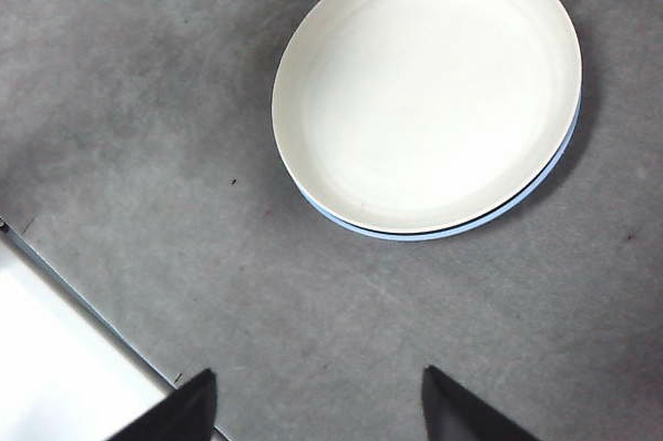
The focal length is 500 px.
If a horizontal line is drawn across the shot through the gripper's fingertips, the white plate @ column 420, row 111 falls above it.
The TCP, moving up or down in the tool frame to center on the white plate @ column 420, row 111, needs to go 45 millimeters up.
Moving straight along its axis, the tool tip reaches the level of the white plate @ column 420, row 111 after 268 millimeters.
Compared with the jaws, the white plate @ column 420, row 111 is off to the right.
